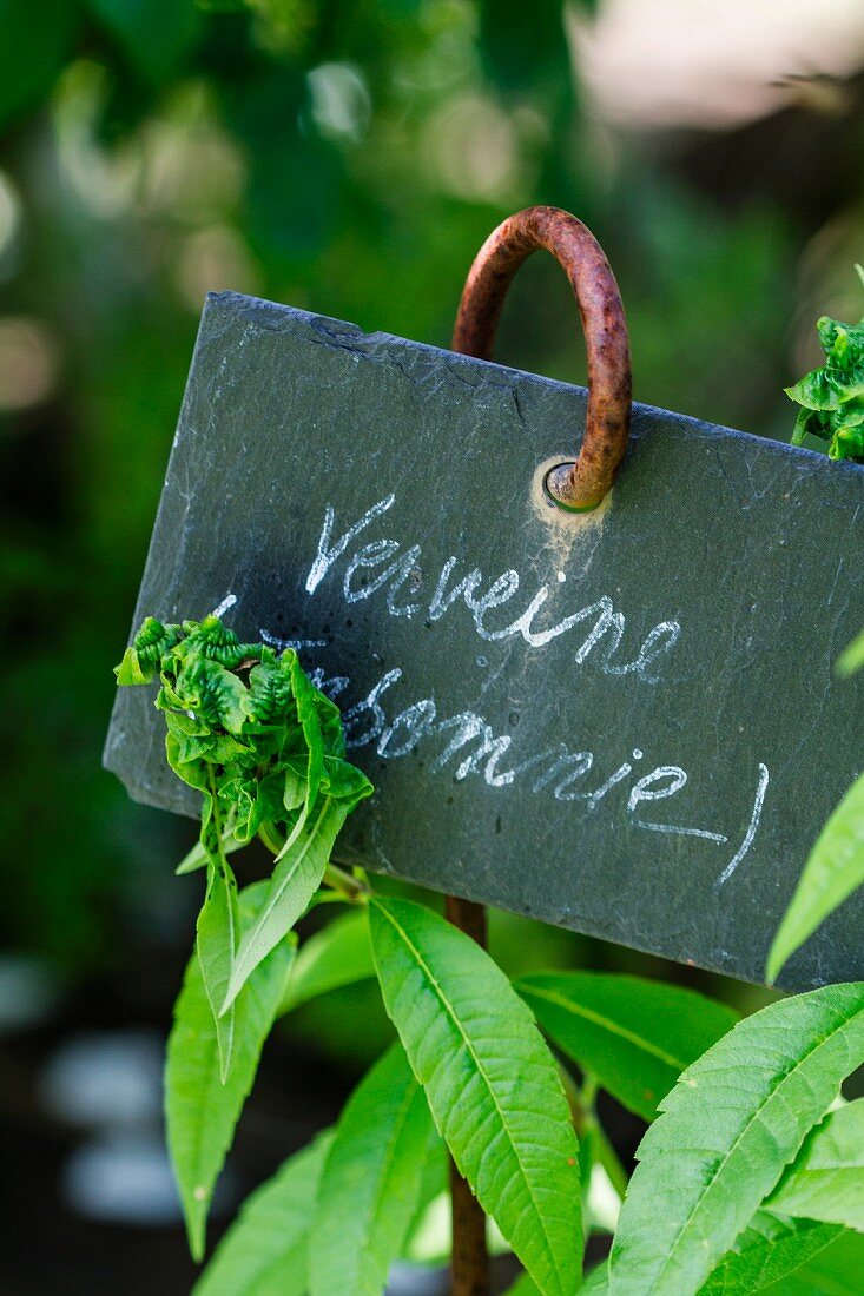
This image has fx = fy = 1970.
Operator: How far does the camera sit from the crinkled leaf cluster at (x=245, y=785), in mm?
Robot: 292 millimeters.
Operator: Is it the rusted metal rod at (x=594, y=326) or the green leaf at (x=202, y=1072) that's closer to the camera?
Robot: The rusted metal rod.
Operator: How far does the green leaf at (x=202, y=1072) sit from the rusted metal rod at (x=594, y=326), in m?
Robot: 0.144 meters.
